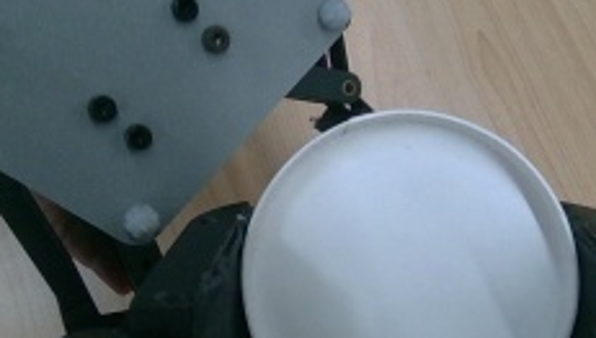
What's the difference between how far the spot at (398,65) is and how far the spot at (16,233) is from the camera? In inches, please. approx. 6.6 in
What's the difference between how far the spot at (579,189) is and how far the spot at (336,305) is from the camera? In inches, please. approx. 7.9 in
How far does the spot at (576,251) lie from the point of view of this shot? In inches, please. approx. 3.3 in
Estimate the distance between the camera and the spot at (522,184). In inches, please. approx. 3.3 in
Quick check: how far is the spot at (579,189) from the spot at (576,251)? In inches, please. approx. 9.0 in
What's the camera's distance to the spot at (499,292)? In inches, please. approx. 3.2 in
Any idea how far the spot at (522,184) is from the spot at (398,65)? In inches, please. approx. 9.1 in
